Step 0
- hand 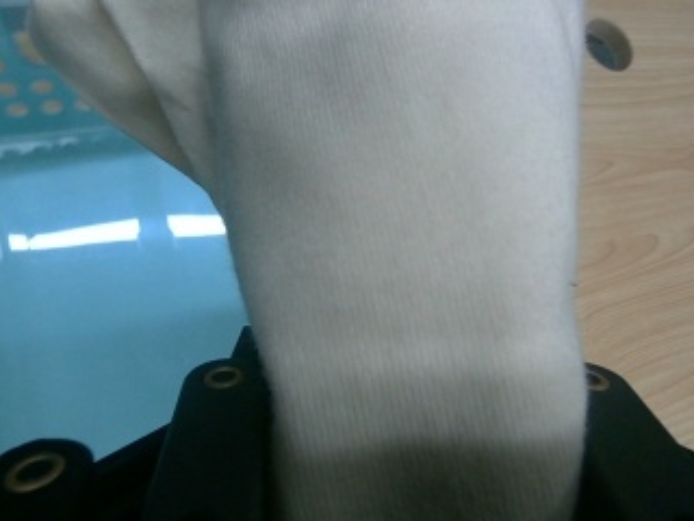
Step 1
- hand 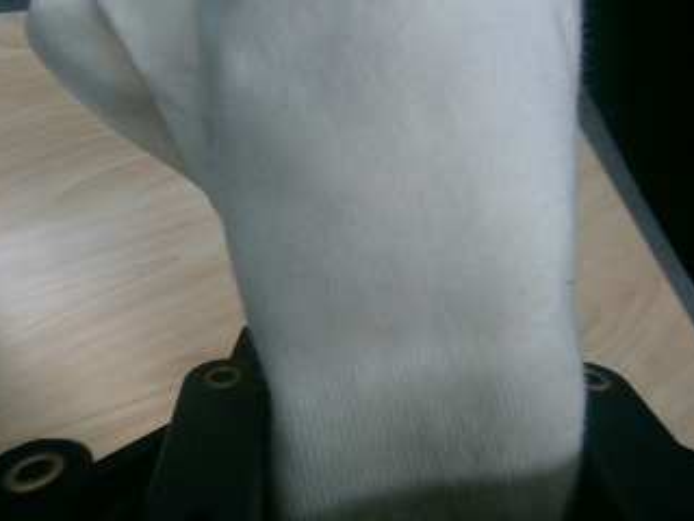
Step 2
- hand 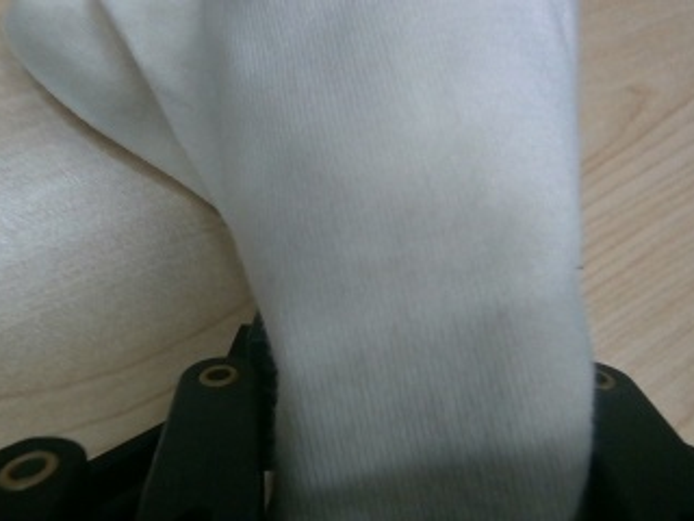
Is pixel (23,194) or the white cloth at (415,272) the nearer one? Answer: white cloth at (415,272)
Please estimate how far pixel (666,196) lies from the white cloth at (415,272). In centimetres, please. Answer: 13.3
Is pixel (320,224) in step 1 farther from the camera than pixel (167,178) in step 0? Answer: no
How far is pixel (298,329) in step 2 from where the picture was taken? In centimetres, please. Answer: 6.8
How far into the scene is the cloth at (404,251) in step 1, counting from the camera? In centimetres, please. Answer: 6.3
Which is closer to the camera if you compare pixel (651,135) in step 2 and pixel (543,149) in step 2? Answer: pixel (543,149) in step 2
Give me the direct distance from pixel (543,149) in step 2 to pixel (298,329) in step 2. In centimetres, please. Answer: 4.3
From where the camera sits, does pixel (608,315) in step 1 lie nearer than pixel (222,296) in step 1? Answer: no
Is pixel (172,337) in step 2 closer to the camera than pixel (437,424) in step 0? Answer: no
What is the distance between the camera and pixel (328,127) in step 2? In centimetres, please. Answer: 6.6
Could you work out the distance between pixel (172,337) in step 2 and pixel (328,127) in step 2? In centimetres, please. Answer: 6.1
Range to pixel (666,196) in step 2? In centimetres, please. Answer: 15.5
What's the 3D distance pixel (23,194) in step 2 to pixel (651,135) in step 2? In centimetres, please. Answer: 18.1
